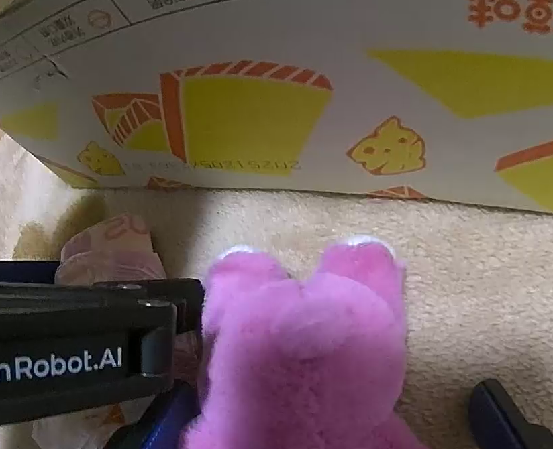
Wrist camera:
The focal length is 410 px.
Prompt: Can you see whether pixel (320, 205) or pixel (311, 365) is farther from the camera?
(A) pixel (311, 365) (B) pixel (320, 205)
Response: B

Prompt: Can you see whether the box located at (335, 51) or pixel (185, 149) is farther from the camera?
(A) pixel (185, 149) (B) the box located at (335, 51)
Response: A

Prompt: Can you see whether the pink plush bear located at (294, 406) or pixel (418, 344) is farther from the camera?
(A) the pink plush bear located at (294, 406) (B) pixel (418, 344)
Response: B

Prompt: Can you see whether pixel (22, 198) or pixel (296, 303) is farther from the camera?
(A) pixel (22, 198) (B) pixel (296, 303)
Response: A

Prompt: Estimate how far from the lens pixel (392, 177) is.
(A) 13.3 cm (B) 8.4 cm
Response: A

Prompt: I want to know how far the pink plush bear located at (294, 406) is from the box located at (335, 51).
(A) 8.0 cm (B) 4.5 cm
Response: A

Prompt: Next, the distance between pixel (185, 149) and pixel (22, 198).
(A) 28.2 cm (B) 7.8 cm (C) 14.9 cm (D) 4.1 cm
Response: C

